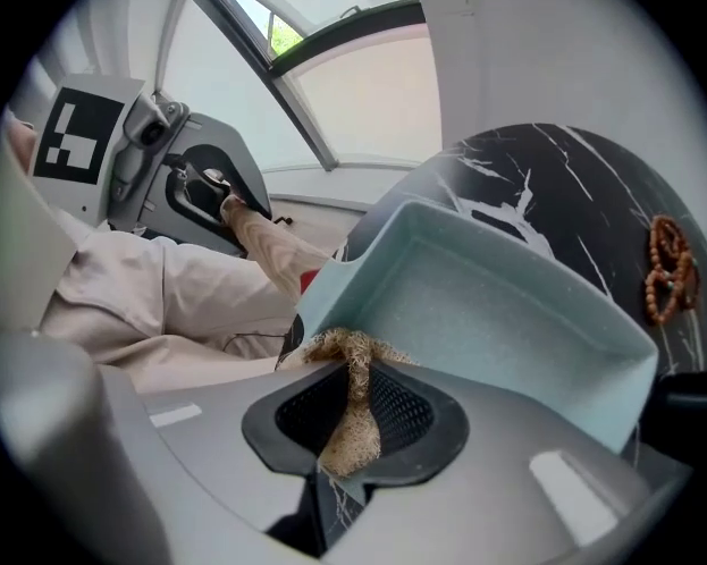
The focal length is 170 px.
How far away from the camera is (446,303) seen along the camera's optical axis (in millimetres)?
105

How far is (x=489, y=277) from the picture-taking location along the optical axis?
98 millimetres

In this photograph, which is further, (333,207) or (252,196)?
(333,207)

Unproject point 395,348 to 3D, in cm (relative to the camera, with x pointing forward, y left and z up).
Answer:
(11.2, -2.8, -4.5)

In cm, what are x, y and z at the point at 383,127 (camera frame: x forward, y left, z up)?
(71.4, -15.4, 82.5)

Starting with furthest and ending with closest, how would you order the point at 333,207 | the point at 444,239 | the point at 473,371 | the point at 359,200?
1. the point at 333,207
2. the point at 359,200
3. the point at 444,239
4. the point at 473,371

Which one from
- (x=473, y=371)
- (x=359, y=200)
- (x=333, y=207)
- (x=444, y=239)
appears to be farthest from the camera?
(x=333, y=207)

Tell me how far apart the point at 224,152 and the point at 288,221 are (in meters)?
1.276

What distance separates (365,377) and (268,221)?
0.138 metres

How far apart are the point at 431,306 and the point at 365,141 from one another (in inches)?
44.64

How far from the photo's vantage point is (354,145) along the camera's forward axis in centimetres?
91.4

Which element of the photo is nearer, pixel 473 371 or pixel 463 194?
pixel 473 371

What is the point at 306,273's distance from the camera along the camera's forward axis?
109 mm

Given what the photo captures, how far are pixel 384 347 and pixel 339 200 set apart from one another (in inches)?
42.72

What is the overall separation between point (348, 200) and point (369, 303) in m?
1.018

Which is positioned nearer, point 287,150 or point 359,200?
point 359,200

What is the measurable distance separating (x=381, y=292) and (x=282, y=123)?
149.0 centimetres

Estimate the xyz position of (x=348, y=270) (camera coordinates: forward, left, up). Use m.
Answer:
(0.101, 0.003, 0.007)

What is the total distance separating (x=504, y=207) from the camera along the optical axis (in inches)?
4.12

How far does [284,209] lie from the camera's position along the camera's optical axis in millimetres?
1361

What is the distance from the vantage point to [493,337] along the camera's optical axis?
8.8 cm

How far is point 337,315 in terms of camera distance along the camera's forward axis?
4.56 inches

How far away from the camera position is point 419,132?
0.647 metres
